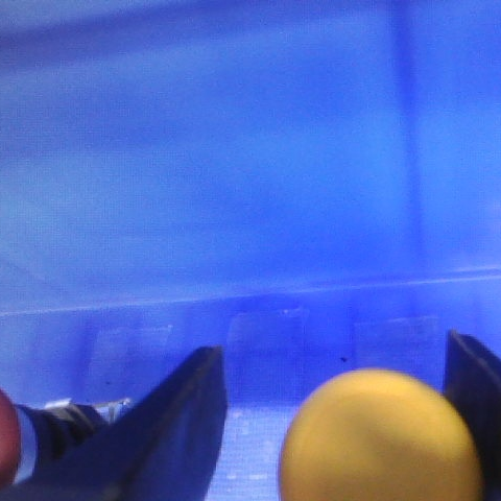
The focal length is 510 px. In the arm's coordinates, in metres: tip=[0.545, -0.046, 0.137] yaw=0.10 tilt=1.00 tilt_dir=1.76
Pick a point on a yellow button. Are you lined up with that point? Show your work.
Yellow button: at (379, 438)
Spot straight below the gripper: (336, 379)
Offset right in the picture ≈ 0.008 m
Offset up in the picture ≈ -0.016 m
Picture right, in the arm's axes = (cos(yaw), sin(yaw)) = (cos(0.10), sin(0.10)) = (0.995, 0.100)
Picture up, in the arm's axes = (-sin(yaw), cos(yaw)) = (-0.100, 0.995)
Move = offset right × picture right + offset up × picture up = 0.008 × (0.995, 0.100) + (-0.016) × (-0.100, 0.995) = (0.010, -0.015) m
Goal = tip + move = (0.545, -0.046) + (0.010, -0.015) = (0.555, -0.061) m
Length of the move = √(0.010² + (-0.015)²) = 0.018 m
Lined up (within 0.02 m)? 0.018 < 0.02, so yes
